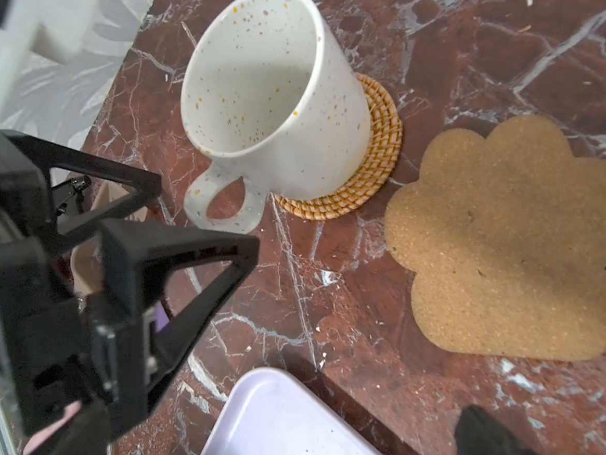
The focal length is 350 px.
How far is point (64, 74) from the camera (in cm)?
46.2
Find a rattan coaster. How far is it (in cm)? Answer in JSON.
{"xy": [329, 207], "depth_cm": 24.6}
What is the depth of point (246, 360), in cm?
26.1
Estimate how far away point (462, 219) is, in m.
0.201
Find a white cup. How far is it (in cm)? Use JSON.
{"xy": [274, 98], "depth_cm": 24.6}
